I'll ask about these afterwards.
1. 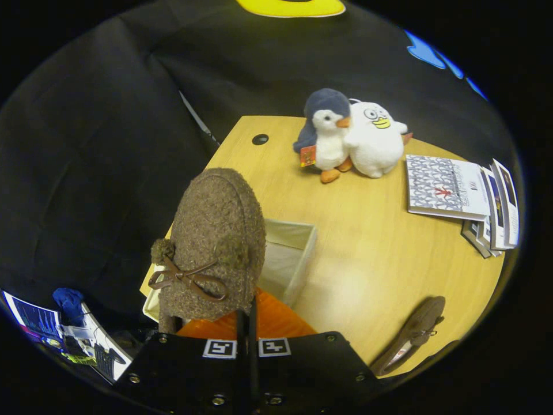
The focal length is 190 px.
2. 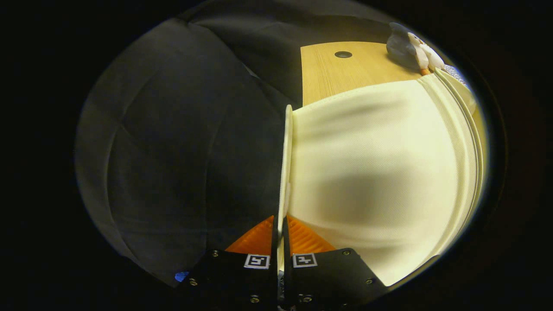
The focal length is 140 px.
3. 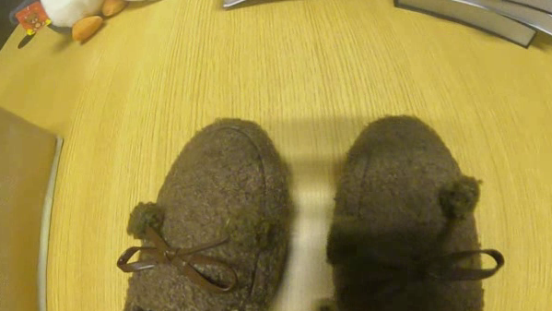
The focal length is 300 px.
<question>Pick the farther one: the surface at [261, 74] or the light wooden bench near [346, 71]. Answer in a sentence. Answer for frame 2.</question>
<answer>As for the surface at [261, 74] and the light wooden bench near [346, 71], the farther away is the surface at [261, 74].</answer>
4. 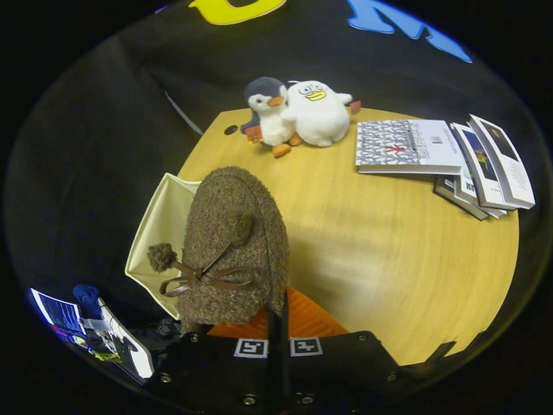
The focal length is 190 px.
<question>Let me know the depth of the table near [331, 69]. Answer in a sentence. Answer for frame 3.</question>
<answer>Measured from the camera, the table near [331, 69] is 25.5 cm away.</answer>
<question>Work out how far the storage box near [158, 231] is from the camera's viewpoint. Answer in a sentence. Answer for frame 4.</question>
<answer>The z-distance from the camera to the storage box near [158, 231] is 37.7 cm.</answer>
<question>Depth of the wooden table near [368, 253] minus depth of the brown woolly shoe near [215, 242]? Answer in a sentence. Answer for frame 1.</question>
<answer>The additional distance from the camera to the wooden table near [368, 253], beyond the brown woolly shoe near [215, 242], is 26.3 cm.</answer>
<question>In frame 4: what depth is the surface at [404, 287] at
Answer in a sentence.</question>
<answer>The camera is separated from the surface at [404, 287] by 27.4 cm.</answer>
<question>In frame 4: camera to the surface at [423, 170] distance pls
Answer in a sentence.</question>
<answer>The z-distance from the camera to the surface at [423, 170] is 31.2 cm.</answer>
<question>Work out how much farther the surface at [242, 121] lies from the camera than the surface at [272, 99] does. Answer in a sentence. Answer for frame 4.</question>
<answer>Relative to the surface at [272, 99], the surface at [242, 121] is further back by 31.7 cm.</answer>
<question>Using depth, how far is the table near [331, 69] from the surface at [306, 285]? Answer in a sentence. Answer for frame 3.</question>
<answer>The table near [331, 69] and the surface at [306, 285] sit about 20.0 cm from each other.</answer>
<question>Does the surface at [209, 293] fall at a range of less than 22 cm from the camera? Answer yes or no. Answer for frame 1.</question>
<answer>yes</answer>
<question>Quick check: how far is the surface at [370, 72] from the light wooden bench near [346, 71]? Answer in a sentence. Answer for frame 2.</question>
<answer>The distance from the surface at [370, 72] to the light wooden bench near [346, 71] is 7.5 cm.</answer>
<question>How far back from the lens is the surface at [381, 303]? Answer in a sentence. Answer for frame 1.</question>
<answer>The distance from the camera to the surface at [381, 303] is 30.1 cm.</answer>
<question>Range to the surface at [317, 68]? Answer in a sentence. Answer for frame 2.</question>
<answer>The distance between the lens and the surface at [317, 68] is 34.7 cm.</answer>
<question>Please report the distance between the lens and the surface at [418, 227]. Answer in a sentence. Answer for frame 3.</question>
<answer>From the look of it, the surface at [418, 227] is 13.1 cm from the camera.</answer>
